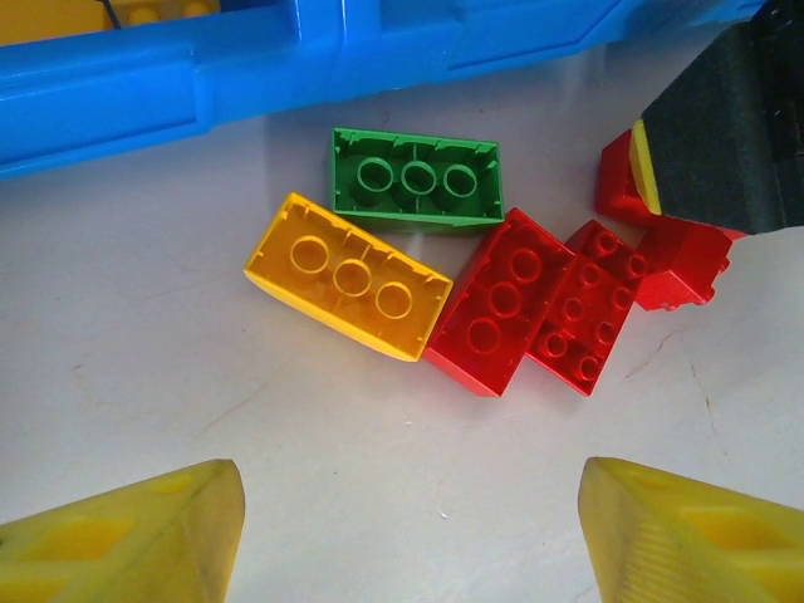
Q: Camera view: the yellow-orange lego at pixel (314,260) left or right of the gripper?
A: left
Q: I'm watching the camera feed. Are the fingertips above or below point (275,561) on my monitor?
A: above
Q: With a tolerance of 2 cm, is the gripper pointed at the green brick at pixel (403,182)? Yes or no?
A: no
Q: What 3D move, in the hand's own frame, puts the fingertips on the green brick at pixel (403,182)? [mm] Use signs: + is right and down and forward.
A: (-2, -34, 106)
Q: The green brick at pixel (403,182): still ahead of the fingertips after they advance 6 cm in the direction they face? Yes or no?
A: yes
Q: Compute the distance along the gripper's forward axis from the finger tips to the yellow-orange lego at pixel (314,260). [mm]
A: 84
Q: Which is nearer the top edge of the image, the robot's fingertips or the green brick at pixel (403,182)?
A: the green brick at pixel (403,182)
